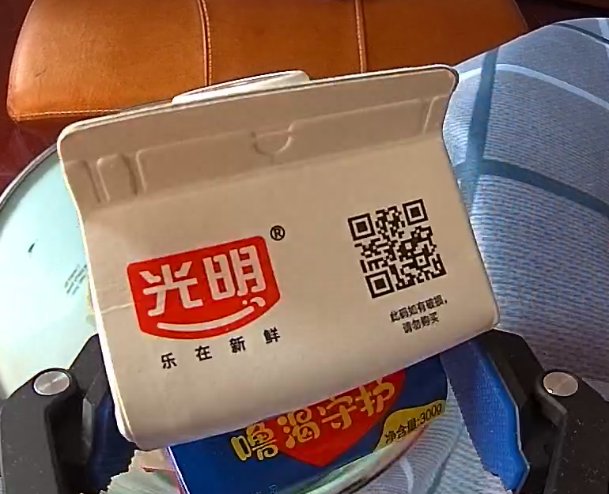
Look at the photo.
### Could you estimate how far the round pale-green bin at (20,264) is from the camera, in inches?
approx. 8.0 inches

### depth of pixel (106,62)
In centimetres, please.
approx. 70.8 centimetres

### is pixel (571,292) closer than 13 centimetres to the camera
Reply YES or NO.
NO

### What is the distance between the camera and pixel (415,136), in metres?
approx. 0.088 metres

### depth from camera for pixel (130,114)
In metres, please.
approx. 0.068 metres

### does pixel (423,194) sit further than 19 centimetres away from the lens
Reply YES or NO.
NO

